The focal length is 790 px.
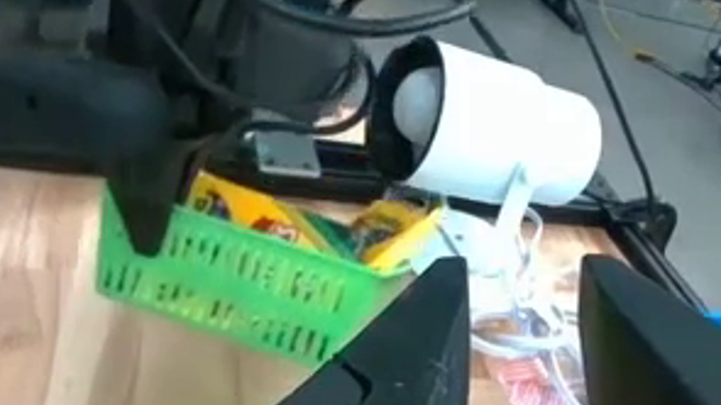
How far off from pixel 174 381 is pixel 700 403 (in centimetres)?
43.7

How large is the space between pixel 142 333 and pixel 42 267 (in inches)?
3.35

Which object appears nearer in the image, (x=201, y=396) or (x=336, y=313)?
(x=336, y=313)

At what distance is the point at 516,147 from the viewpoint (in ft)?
1.79

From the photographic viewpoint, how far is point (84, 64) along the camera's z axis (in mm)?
313

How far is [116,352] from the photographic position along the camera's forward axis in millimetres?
485

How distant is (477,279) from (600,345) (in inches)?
19.59

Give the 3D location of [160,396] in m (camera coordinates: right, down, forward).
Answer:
(-0.109, 0.107, 0.463)

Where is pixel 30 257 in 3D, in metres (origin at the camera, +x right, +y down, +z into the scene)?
(-0.207, 0.034, 0.540)

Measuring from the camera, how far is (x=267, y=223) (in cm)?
42.2

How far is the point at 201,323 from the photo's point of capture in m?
0.41

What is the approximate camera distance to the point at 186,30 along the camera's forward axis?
1.119 ft

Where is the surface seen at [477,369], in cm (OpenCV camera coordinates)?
(8.0, 11.3, 53.8)

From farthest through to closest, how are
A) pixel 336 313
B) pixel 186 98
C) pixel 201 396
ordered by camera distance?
pixel 201 396 > pixel 336 313 > pixel 186 98

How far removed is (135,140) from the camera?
0.30 meters

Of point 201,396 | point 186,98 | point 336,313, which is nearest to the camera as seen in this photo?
point 186,98

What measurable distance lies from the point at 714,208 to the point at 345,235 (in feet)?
9.41

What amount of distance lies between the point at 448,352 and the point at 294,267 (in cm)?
31.8

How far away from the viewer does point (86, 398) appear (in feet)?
1.48

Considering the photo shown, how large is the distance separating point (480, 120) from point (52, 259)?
29.1 centimetres

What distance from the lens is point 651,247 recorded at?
700 mm
